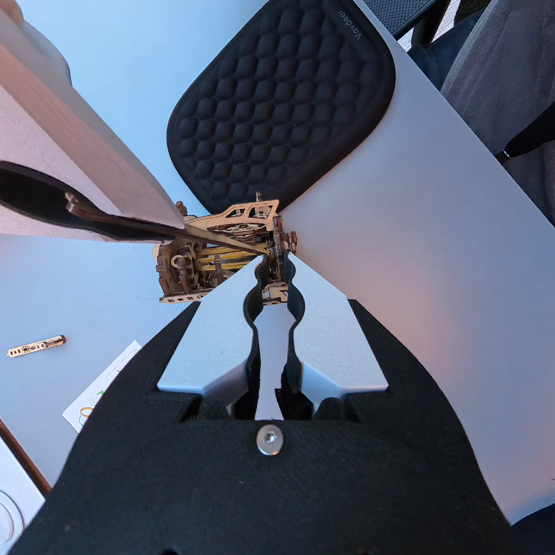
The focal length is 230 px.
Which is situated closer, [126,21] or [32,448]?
[126,21]

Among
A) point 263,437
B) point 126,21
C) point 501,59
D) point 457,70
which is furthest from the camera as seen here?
point 457,70

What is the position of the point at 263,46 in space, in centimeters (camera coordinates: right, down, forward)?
(-1.1, -17.7, 17.8)

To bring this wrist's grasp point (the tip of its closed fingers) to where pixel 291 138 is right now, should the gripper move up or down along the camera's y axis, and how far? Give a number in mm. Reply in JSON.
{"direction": "up", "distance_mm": 95}

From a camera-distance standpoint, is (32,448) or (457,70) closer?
(457,70)

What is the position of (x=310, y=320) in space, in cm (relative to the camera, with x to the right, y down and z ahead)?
(1.2, 1.6, 8.6)

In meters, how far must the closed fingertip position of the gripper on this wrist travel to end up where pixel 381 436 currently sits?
0.116

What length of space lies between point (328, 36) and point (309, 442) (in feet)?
0.807

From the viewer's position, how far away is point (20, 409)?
0.934 ft

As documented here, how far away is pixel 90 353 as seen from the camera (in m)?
0.259

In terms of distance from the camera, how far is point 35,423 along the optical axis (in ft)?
0.929

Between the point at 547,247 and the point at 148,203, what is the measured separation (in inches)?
10.43

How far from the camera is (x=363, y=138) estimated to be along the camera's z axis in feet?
0.607

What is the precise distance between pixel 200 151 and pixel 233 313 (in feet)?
0.552

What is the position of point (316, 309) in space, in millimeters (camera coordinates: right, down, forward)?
(15, 12, 91)

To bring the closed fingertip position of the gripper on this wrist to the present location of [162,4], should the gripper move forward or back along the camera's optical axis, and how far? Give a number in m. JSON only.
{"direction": "forward", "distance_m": 0.053}

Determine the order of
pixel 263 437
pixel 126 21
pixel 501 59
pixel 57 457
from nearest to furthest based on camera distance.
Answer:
pixel 263 437 → pixel 501 59 → pixel 126 21 → pixel 57 457

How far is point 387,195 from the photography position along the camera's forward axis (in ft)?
0.627

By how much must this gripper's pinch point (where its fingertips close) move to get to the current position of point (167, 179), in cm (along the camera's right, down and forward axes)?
(-10.5, -7.9, 7.0)

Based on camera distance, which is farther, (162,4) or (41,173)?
(162,4)

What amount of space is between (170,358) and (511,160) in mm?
278

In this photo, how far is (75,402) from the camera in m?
0.269

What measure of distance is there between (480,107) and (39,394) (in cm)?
55.5

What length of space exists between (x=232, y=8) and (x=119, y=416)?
0.296 meters

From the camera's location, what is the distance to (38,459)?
28.8cm

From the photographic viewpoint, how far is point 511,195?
0.176 m

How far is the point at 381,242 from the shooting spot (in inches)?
7.71
